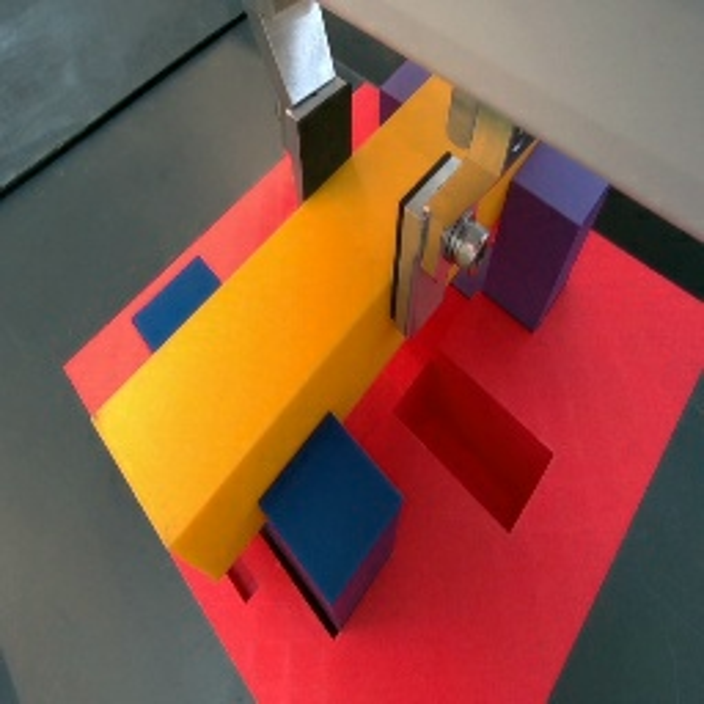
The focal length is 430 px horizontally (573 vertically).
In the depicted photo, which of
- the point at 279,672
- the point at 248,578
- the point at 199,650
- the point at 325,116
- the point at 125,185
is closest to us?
the point at 325,116

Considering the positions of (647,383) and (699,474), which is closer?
(647,383)

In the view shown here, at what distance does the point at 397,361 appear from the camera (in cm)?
21.5

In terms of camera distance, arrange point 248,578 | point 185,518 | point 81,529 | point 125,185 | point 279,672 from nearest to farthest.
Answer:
point 185,518
point 279,672
point 248,578
point 81,529
point 125,185

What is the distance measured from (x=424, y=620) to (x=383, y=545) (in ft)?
0.134

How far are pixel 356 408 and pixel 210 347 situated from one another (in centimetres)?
10.2

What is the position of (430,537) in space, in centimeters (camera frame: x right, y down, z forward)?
(3.4, 5.5, 16.9)

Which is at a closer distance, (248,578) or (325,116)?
(325,116)

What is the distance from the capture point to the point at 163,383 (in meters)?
0.112

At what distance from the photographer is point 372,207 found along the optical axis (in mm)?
138

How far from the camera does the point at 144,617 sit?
21.6cm

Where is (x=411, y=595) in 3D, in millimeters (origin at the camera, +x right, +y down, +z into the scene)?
(25, 69, 161)

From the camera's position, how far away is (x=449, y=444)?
234 millimetres

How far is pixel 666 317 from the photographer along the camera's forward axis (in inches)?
7.91

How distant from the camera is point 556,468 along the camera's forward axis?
6.96 inches

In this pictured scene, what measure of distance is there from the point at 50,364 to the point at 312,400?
24.8 centimetres

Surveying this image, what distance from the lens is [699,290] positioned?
0.263 m

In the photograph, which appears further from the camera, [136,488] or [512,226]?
[512,226]

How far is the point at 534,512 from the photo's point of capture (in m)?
0.170

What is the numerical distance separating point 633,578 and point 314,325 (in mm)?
195

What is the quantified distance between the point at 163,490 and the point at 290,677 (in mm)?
84

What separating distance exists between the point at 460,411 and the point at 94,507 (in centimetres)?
20.7

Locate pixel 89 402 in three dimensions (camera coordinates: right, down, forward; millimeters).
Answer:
(-123, 19, 206)
